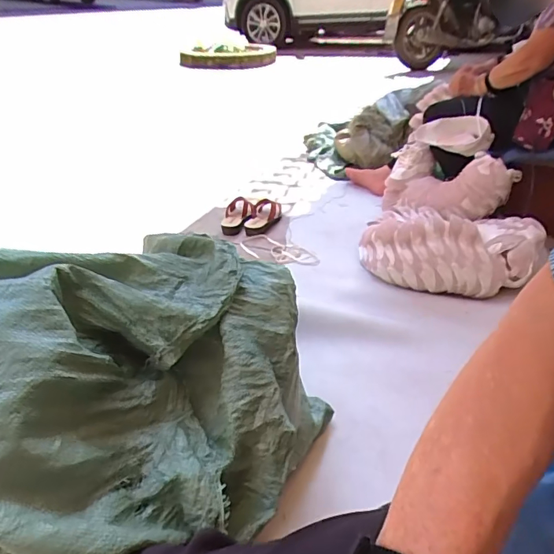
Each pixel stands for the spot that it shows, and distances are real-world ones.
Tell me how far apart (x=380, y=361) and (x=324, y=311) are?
0.189 m

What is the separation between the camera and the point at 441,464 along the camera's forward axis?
0.221m

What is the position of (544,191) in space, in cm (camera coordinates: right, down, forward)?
(83.8, -26.9, 142.6)

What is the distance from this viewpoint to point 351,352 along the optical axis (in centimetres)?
103.1

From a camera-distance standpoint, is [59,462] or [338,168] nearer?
[59,462]

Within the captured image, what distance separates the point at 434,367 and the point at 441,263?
30.9 centimetres

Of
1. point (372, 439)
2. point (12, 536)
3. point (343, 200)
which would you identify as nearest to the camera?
point (12, 536)

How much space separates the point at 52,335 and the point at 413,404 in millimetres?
710

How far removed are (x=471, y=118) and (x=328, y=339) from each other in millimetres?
906

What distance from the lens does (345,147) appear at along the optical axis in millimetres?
2139

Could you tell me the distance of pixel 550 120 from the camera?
136.0 cm

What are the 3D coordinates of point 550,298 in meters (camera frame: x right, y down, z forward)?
(0.148, 0.011, 0.246)

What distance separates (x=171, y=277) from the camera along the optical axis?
2.062 ft

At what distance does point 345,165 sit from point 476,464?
205.3 cm

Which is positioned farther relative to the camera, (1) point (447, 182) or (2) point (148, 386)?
(1) point (447, 182)

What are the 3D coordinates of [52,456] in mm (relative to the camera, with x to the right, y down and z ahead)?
(-196, 157, 398)

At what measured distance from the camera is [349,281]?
1302 mm

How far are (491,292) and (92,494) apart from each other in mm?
1079

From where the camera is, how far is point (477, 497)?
0.679 ft

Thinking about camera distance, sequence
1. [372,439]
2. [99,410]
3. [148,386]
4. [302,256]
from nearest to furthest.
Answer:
1. [99,410]
2. [148,386]
3. [372,439]
4. [302,256]

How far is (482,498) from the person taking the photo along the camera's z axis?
0.207 m

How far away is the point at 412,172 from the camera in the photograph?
164.2cm

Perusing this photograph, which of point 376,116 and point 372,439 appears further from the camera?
point 376,116
